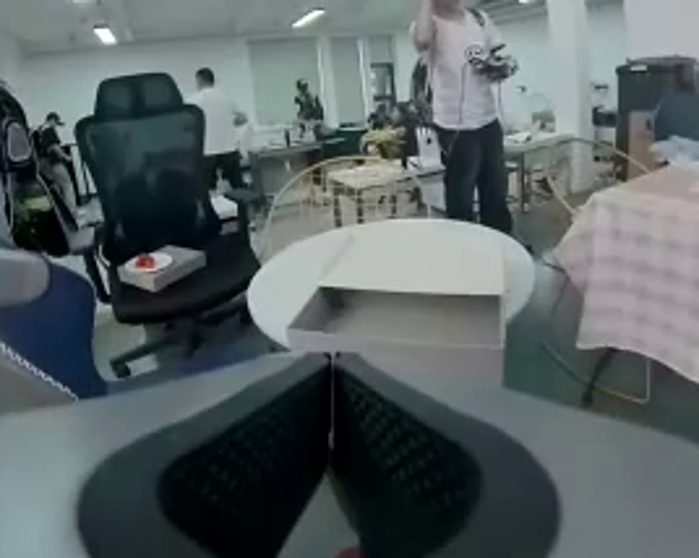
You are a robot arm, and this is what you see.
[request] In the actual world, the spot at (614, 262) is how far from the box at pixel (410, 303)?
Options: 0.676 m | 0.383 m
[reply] 0.676 m
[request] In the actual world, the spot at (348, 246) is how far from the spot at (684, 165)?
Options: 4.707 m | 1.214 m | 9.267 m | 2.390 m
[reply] 1.214 m
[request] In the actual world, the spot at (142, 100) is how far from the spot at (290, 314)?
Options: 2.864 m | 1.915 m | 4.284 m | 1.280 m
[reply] 1.280 m
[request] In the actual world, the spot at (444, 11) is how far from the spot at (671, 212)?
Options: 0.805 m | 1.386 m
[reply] 1.386 m
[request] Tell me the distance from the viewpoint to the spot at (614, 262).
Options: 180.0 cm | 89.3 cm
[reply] 89.3 cm
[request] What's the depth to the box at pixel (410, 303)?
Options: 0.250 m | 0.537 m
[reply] 0.537 m
